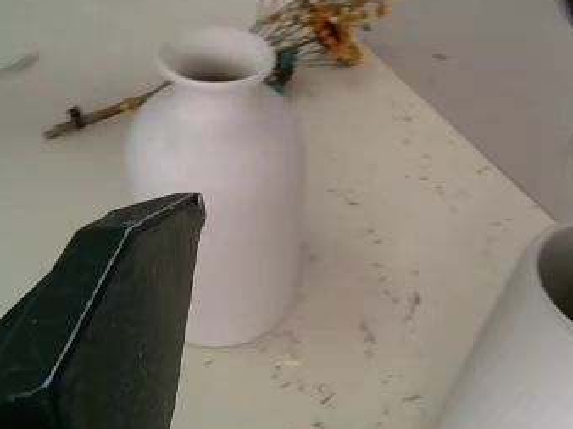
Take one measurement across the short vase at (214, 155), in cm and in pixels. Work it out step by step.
Real size ≈ 14.7 cm
Edges: (197, 30), (241, 342)
Size in the image = √((241 − 197)² + (342 − 30)²) = 315 px
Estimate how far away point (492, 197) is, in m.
0.440
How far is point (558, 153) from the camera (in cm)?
48.8
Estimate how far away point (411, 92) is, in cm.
53.3
